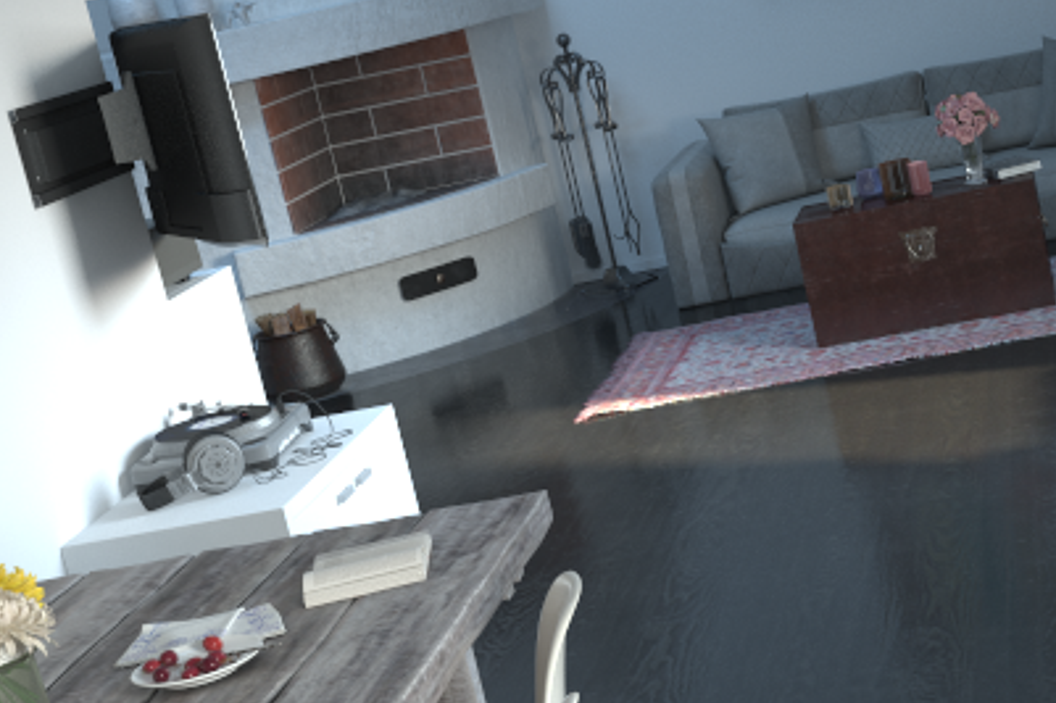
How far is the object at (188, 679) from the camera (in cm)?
361.6
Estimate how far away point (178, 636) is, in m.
3.813
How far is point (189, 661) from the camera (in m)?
3.589
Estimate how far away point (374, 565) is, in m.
3.960
